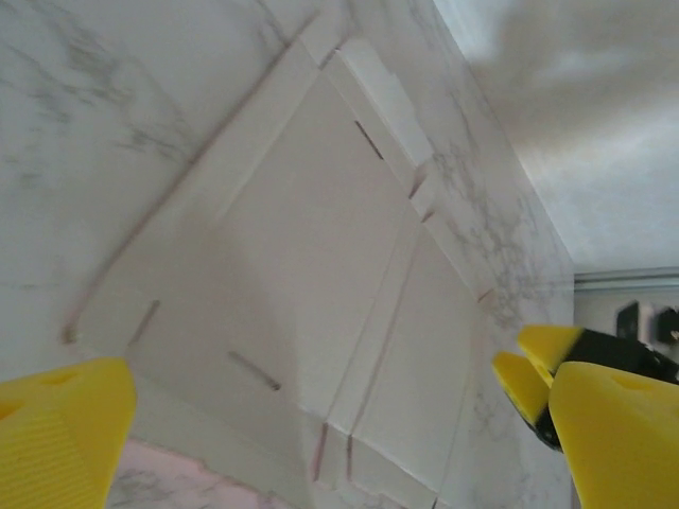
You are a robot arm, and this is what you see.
direct distance pixel (637,459)–the card seen at (307,276): 20 centimeters
the card seen at (307,276) depth (from camera): 26 centimeters
far object pixel (272,425) vs pixel (82,296): pixel (272,425)
Euclidean pixel (454,70)–pixel (454,142): 9 centimeters
depth reading for pixel (576,371): 9 centimeters
pixel (454,142)/pixel (637,459) farther from lens: pixel (454,142)
depth order pixel (597,347) vs pixel (454,70) - farther: pixel (454,70)
